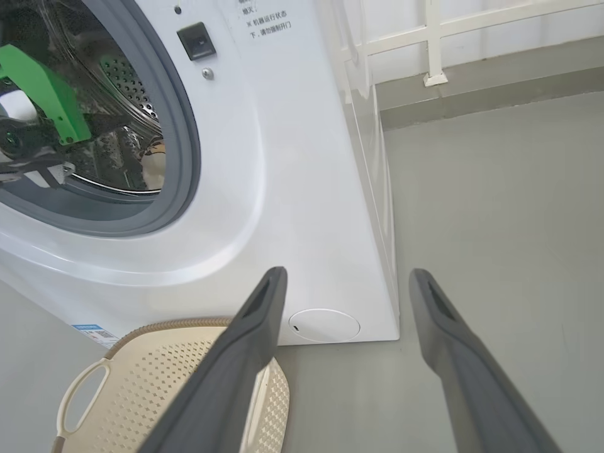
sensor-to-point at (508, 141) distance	714 mm
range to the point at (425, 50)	915 mm
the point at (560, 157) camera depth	612 mm
